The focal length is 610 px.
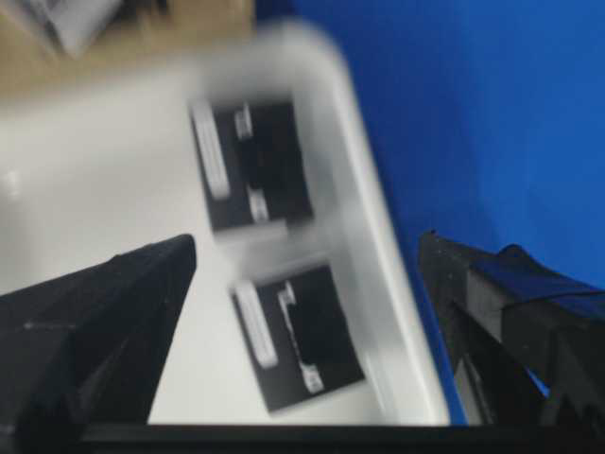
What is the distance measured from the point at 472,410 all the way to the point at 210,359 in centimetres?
20.8

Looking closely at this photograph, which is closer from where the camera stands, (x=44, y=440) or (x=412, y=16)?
(x=44, y=440)

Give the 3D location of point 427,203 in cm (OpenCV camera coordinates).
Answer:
(6.8, -1.7, 32.5)

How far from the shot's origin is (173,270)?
13.7 cm

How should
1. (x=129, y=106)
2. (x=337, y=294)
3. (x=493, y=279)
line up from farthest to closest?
(x=129, y=106) → (x=337, y=294) → (x=493, y=279)

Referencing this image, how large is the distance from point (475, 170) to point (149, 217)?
6.83 inches

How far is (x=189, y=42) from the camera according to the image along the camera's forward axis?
27.0 centimetres

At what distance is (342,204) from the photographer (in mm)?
309

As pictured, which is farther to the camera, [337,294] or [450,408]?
[450,408]

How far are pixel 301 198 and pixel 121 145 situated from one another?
108 mm

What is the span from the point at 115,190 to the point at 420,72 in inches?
6.81

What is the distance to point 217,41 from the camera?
27.8cm

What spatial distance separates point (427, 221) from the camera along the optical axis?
32.4cm

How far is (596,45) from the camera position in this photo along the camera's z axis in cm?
33.4

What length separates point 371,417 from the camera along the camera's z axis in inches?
12.47

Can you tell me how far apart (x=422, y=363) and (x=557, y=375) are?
198 millimetres

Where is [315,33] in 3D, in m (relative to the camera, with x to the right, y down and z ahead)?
(0.009, -0.108, 0.330)

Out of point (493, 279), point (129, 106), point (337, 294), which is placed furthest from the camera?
point (129, 106)

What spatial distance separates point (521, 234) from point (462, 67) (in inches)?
3.73

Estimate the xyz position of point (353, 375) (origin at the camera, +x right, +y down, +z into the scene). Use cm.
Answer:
(2.4, 6.2, 27.0)

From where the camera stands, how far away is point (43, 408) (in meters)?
0.082

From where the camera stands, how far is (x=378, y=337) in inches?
12.16

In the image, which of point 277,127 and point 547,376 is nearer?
point 547,376
